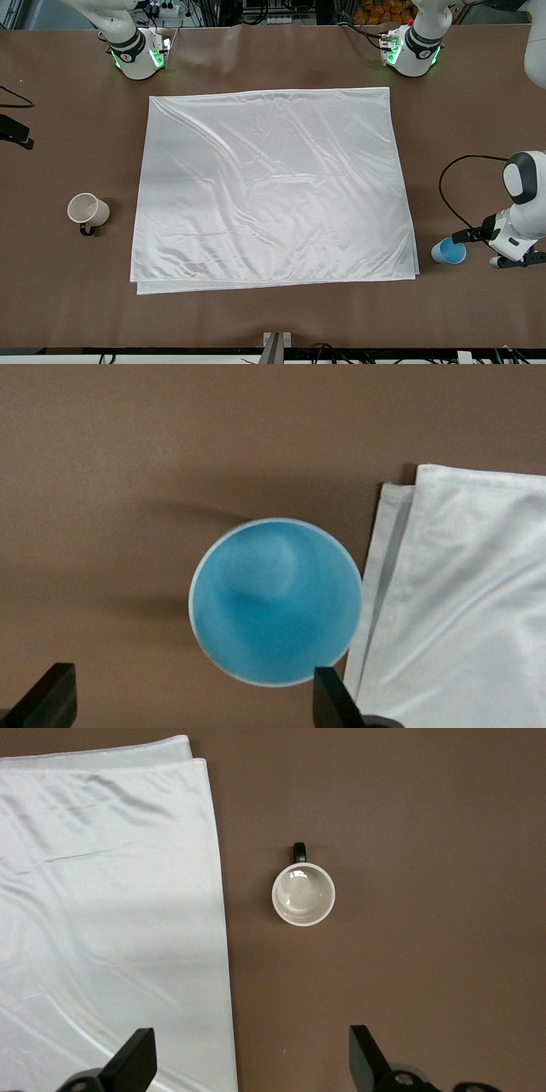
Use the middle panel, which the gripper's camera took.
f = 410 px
Measured left/right from the fingertips, the cup at (x=275, y=601) sits 1.8 inches right.
In the wrist view, the vertical jog that puts the tool tip in line with the cup at (x=275, y=601) is 0.4 inches up.
